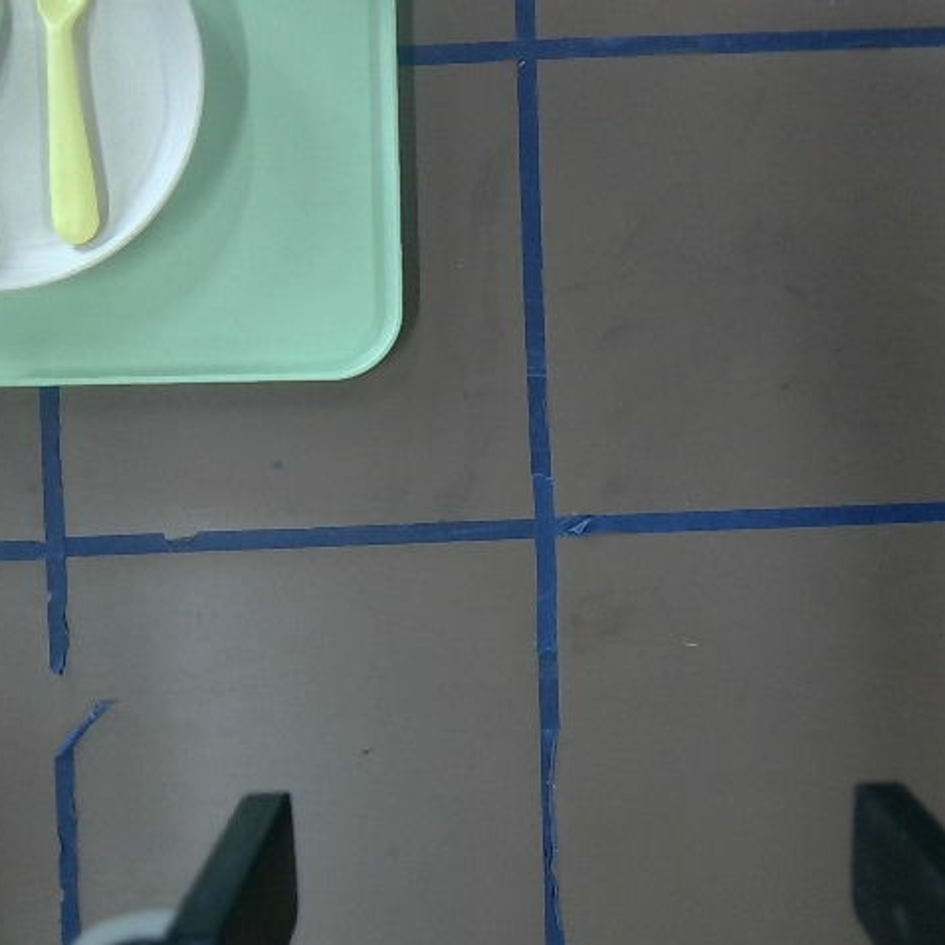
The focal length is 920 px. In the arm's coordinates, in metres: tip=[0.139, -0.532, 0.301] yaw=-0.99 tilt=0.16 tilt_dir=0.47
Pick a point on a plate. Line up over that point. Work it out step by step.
Plate: pixel (149, 109)
Spot straight below the gripper: (518, 622)
Error right in the picture ≈ -0.178 m
Error up in the picture ≈ 0.257 m
Picture right, in the arm's axes = (cos(yaw), sin(yaw)) = (cos(-0.99), sin(-0.99)) = (0.549, -0.836)
Picture up, in the arm's axes = (-sin(yaw), cos(yaw)) = (0.836, 0.549)
Move = error right × picture right + error up × picture up = -0.178 × (0.549, -0.836) + 0.257 × (0.836, 0.549) = (0.117, 0.290) m
New position = tip + move = (0.139, -0.532) + (0.117, 0.290) = (0.256, -0.242) m
Distance to move = √(0.117² + 0.290²) = 0.313 m
Lined up already (within 0.02 m)? 0.313 ≥ 0.02, so no
